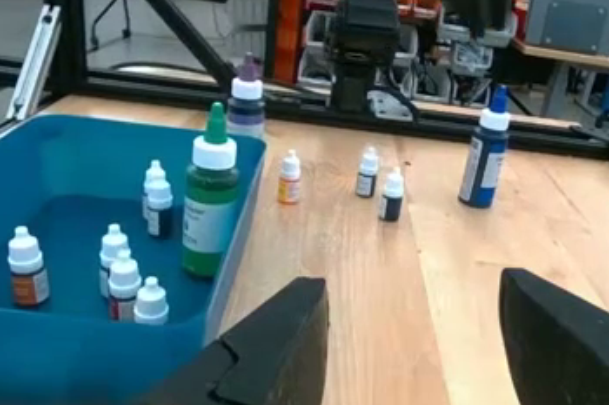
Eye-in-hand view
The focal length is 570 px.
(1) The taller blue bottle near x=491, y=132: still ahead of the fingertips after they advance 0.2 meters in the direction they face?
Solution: yes
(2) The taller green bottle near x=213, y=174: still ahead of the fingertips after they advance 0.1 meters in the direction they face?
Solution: yes
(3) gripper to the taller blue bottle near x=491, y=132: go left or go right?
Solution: right
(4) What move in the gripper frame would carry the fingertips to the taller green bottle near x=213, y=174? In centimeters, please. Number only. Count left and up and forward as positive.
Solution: 10.2, -5.4, 23.1
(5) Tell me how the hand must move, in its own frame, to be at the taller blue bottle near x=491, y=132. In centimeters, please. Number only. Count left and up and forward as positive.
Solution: -10.9, -7.6, 41.8
